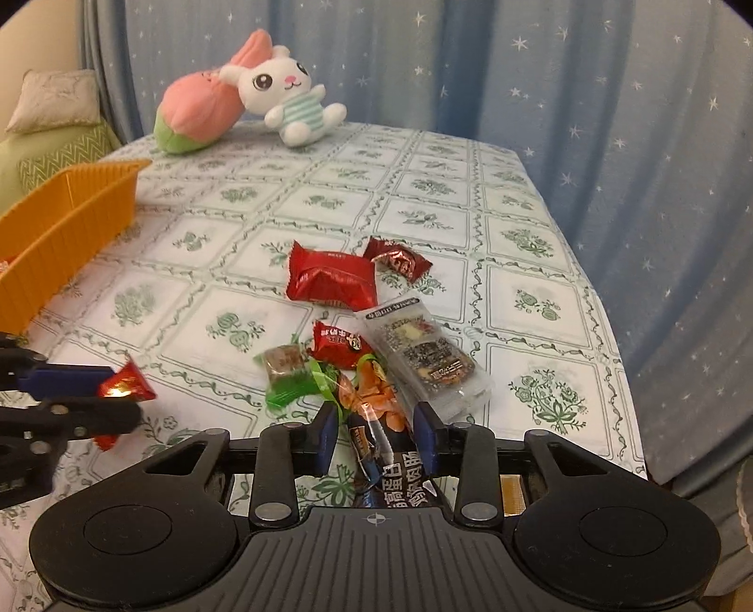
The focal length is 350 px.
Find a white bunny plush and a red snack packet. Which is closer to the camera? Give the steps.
White bunny plush: pixel (276, 90), depth ≈ 40.4 cm
Red snack packet: pixel (323, 277), depth ≈ 21.6 cm
Compare the depths: 21.6 < 40.4
Closer to the camera: red snack packet
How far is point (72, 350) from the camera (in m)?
0.189
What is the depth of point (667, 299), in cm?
54.5
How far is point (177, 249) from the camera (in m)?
0.276
